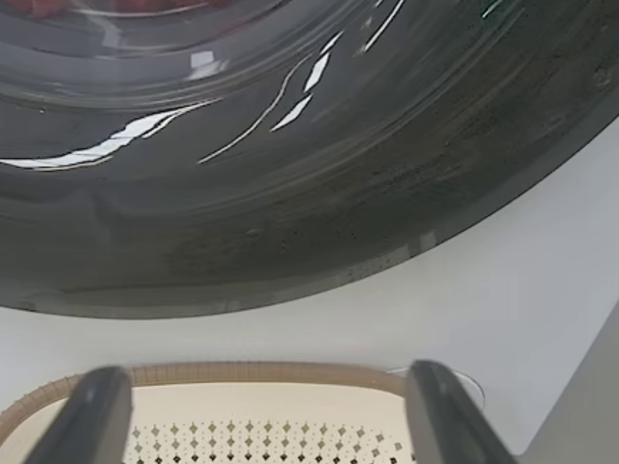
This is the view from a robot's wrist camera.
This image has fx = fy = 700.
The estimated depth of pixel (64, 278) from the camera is 0.325 meters.
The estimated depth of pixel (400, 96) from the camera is 0.287 meters.
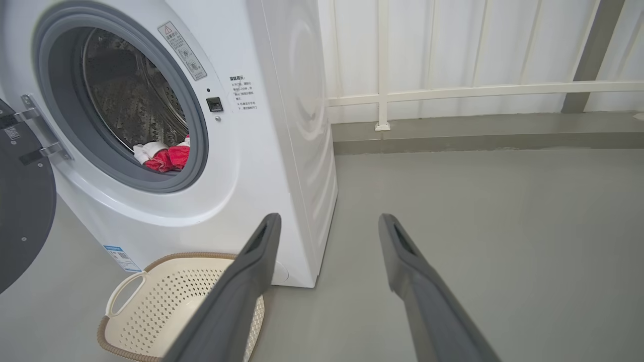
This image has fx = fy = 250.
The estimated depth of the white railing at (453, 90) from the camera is 1.172 meters.
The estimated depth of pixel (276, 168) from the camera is 0.425 meters.
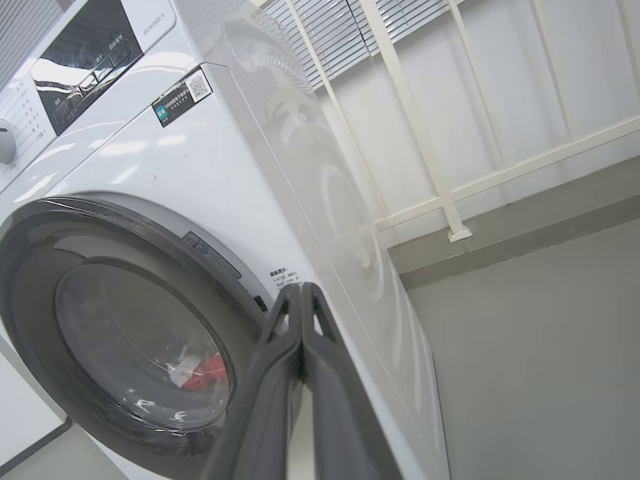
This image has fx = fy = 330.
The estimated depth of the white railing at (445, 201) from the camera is 1.248 meters.
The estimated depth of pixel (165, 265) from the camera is 0.341 meters.
